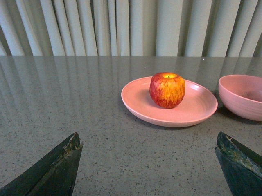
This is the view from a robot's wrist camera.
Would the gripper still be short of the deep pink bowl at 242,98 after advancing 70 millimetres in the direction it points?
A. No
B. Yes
B.

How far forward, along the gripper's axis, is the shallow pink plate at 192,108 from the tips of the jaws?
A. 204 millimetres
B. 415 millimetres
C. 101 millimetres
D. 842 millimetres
A.

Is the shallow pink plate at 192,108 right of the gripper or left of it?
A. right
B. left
A.

